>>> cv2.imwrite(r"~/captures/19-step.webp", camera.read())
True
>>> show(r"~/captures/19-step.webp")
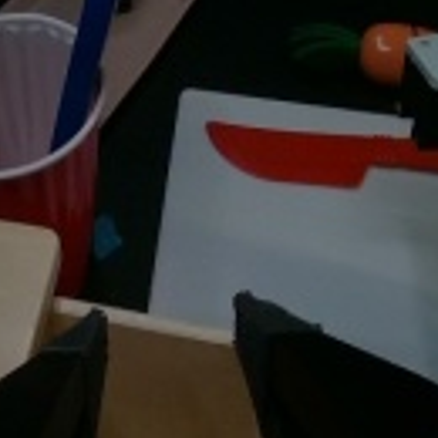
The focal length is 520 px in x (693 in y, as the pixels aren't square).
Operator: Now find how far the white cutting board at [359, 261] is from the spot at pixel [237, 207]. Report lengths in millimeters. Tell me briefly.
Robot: approx 78 millimeters
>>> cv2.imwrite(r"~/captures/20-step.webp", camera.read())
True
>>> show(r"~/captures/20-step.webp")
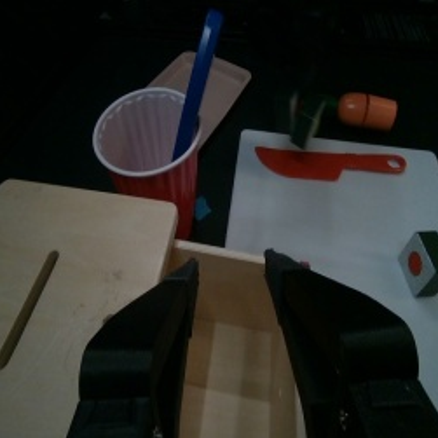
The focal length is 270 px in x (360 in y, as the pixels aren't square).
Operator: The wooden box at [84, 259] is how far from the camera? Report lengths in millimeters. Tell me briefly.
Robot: 165 millimeters, roughly.
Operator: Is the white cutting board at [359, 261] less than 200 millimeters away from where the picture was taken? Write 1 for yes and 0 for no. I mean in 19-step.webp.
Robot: 0
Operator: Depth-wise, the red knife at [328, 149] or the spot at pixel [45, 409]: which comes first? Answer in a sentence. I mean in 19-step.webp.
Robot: It's the spot at pixel [45, 409].
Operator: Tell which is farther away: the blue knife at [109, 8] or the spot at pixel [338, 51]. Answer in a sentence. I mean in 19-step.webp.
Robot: The spot at pixel [338, 51] is the more distant one.
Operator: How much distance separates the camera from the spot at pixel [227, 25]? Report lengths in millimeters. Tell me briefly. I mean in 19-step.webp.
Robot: 453 millimeters from the camera.
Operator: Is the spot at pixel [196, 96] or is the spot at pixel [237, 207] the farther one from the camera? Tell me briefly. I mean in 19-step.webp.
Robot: The spot at pixel [196, 96], I'd say.
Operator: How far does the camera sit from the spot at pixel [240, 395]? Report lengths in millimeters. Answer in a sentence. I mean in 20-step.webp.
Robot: The camera is 212 millimeters from the spot at pixel [240, 395].
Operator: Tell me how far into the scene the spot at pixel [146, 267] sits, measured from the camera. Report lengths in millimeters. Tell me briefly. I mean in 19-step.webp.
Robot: 312 millimeters or so.
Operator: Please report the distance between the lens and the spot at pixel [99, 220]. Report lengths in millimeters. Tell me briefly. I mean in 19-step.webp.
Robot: Roughly 327 millimeters from the viewpoint.
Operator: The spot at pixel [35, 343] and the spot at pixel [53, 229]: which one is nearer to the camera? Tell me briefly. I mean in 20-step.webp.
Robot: Closer: the spot at pixel [35, 343]
